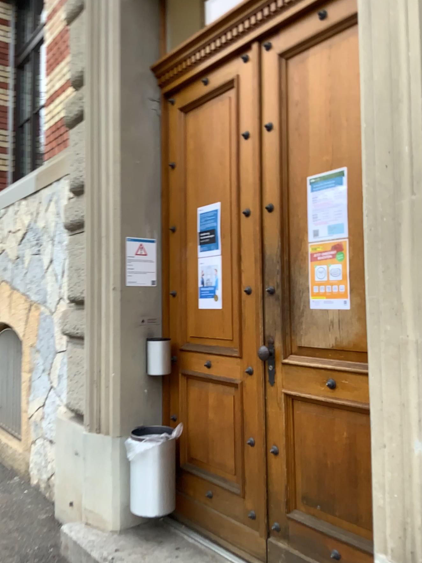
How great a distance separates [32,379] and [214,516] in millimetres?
2316

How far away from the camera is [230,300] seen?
271 centimetres

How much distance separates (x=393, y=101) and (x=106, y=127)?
79.4 inches

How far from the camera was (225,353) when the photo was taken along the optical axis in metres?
2.74

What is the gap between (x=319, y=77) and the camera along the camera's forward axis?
226 cm

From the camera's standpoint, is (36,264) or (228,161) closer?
(228,161)

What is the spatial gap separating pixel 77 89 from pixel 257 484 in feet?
9.91

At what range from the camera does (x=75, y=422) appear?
344 centimetres

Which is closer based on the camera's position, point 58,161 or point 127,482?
point 127,482

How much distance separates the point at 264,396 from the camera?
244 cm

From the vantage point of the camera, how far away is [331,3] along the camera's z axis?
2.19 metres

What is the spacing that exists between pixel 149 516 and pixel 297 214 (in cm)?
181

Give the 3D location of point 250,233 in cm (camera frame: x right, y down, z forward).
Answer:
(20, -25, 261)

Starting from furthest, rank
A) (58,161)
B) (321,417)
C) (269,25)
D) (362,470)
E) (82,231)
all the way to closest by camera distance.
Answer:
1. (58,161)
2. (82,231)
3. (269,25)
4. (321,417)
5. (362,470)

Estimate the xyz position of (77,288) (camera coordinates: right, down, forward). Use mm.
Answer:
(-916, 48, 3471)

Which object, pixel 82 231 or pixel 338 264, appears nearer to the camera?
pixel 338 264

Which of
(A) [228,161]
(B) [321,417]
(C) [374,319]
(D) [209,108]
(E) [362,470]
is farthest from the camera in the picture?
(D) [209,108]

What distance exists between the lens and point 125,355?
9.95 ft

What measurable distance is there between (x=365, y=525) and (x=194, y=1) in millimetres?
3199

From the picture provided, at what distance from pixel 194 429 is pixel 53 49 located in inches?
144

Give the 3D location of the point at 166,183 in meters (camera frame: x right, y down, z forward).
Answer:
(-0.28, -0.62, 3.15)

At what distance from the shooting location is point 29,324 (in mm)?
4363

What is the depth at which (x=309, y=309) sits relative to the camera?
7.59 ft
